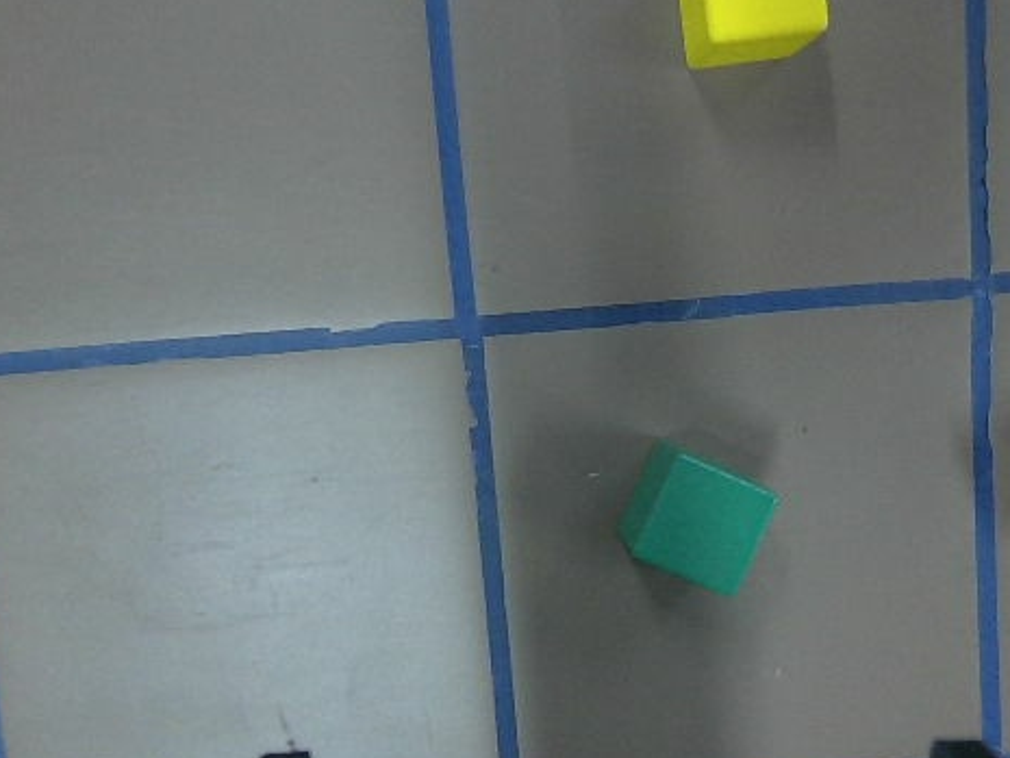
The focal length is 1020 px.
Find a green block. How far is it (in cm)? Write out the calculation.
Location: (696, 518)
Edge pixels: (635, 493), (757, 546)
Apparent size = √((757 − 635)² + (546 − 493)²) = 133 px
Physical size ≈ 5.9 cm
Depth = focal length × physical size / apparent size = 1020 × 5.9 / 133 = 45.2 cm
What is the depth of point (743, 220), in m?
0.468
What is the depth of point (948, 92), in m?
0.462
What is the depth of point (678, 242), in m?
0.468
